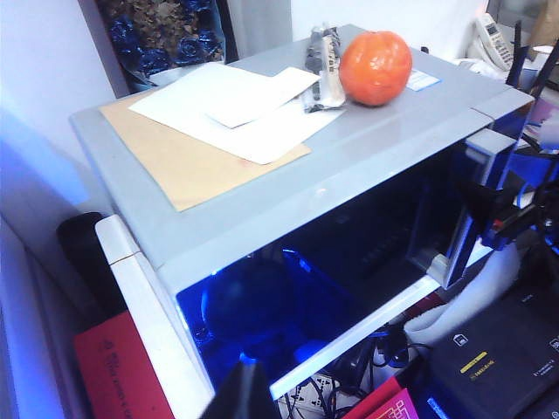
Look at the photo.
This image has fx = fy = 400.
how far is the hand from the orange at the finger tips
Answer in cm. 37.1 centimetres
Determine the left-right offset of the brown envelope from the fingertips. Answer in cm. left: 10.0 centimetres
